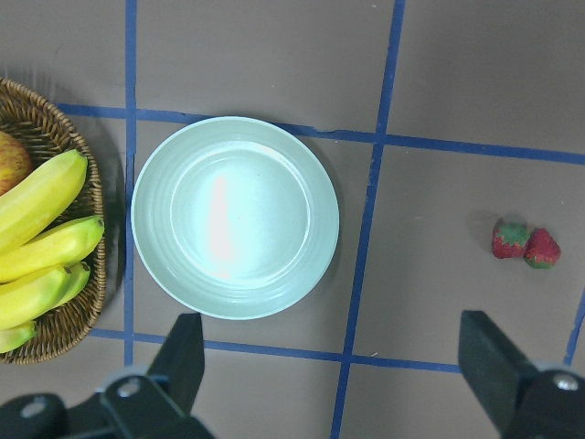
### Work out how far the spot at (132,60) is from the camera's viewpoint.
39.5 cm

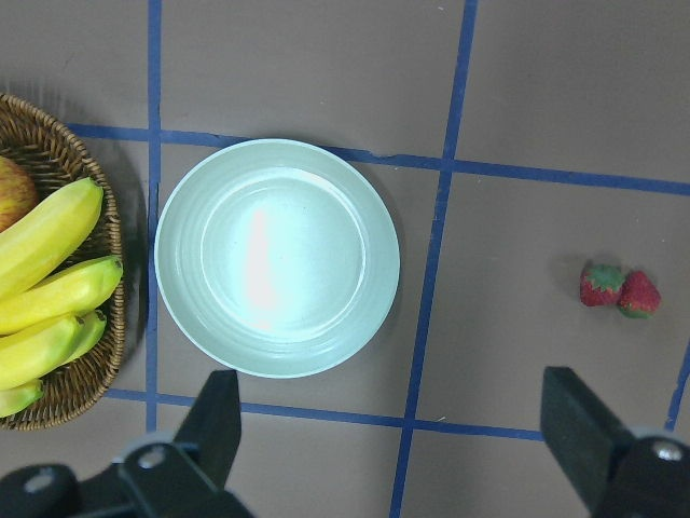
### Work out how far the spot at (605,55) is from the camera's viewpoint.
38.5 cm

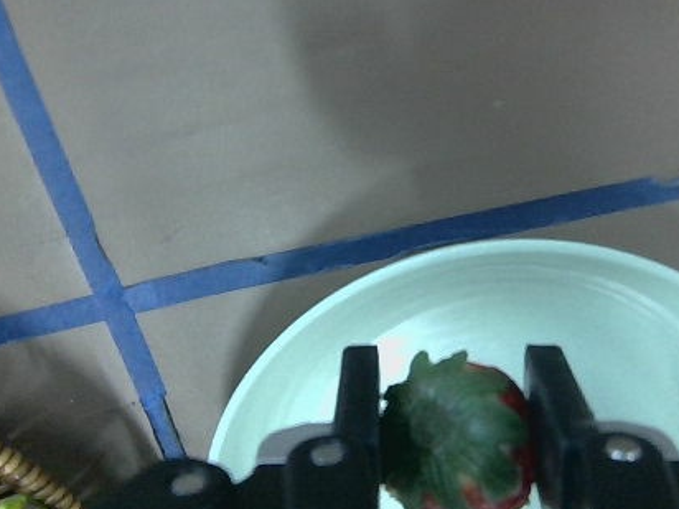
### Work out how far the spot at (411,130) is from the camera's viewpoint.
22.4 cm

